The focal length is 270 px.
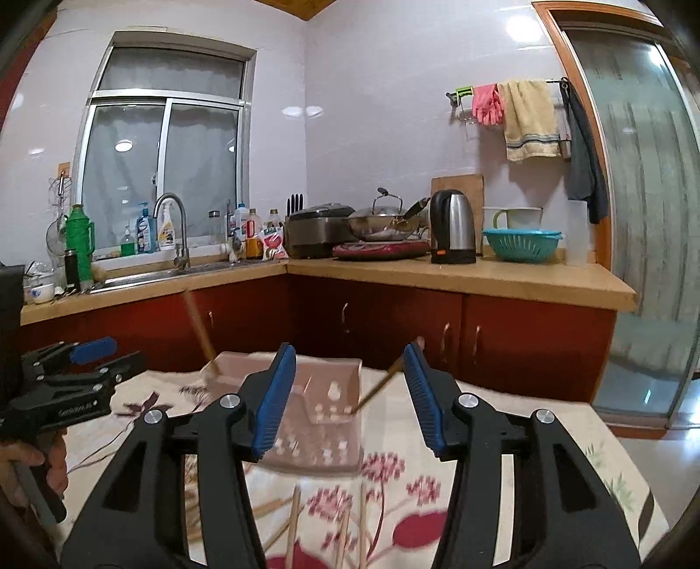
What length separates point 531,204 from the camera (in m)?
0.87

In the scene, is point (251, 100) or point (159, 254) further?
point (251, 100)

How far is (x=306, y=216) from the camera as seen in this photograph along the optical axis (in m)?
1.14

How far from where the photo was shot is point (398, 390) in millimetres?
493

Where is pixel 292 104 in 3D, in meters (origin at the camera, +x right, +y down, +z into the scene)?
(-0.413, -1.276, 1.608)

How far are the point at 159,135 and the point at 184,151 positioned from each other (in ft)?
0.70

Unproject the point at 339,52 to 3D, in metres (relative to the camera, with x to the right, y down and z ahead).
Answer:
(-0.075, -1.594, 1.370)

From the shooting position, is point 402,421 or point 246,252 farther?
point 246,252

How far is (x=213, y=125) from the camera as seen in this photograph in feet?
4.59

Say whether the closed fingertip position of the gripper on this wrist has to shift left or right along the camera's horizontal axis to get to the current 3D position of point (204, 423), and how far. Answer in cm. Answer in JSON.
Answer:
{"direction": "left", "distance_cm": 4.5}

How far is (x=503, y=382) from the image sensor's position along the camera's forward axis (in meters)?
0.54

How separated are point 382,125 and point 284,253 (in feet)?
2.84

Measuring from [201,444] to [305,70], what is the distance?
7.687 ft

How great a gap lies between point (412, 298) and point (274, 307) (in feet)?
1.93

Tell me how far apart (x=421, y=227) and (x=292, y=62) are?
1696mm

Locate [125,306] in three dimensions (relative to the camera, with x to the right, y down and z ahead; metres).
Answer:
(-0.694, 0.076, 0.618)

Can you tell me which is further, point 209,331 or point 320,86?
point 320,86

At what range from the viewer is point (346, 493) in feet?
0.81

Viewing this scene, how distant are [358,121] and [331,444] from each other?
1.59 metres

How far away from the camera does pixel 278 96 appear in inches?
59.76

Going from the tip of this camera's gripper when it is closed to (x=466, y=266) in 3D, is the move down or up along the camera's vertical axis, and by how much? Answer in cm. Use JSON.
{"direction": "up", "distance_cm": 8.1}

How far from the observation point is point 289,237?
123.8 centimetres

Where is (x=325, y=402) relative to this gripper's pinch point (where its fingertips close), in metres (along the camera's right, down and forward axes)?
(-0.032, 0.113, 0.182)

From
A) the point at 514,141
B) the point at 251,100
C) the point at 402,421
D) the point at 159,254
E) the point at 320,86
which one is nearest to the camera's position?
the point at 402,421

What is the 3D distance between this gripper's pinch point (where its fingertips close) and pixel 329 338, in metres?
0.85

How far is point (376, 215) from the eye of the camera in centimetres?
96.1

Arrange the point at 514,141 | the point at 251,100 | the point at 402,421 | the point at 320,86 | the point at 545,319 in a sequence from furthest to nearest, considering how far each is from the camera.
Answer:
the point at 320,86, the point at 251,100, the point at 514,141, the point at 545,319, the point at 402,421
